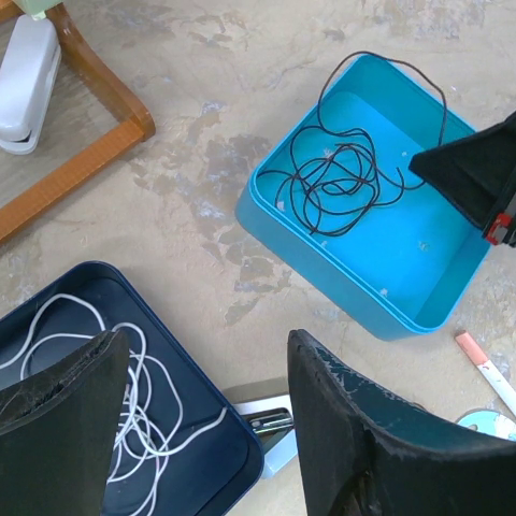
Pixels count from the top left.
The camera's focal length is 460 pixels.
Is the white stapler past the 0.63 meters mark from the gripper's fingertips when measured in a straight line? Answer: No
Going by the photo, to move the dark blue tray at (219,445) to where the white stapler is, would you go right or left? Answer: Left
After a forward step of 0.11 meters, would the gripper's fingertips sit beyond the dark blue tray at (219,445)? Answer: Yes
